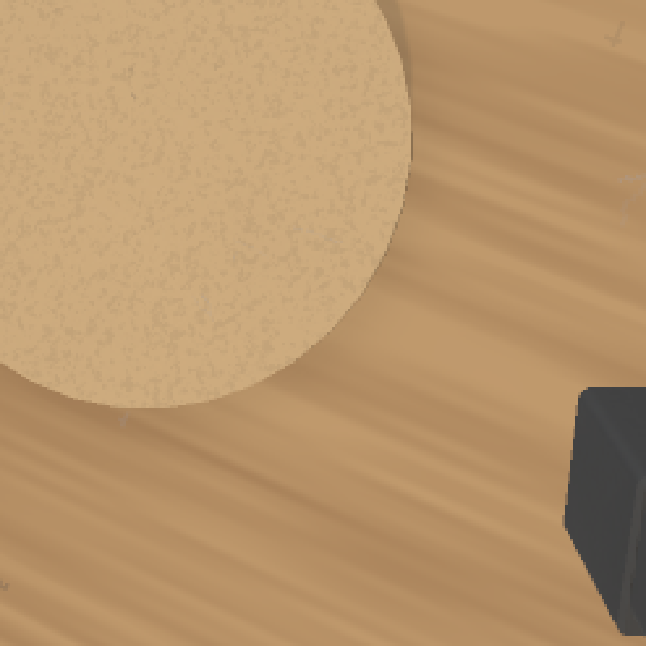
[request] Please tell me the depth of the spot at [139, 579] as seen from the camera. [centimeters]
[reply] 20.2 centimetres
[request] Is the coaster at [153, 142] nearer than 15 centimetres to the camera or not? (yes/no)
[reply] no
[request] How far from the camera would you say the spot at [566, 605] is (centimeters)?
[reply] 19.5 centimetres
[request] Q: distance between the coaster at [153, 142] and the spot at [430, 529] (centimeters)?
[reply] 7.9 centimetres
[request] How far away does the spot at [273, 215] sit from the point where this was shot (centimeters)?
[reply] 19.3 centimetres
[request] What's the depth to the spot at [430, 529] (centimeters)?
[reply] 19.7 centimetres
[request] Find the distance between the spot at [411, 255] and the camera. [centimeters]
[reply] 19.5 centimetres
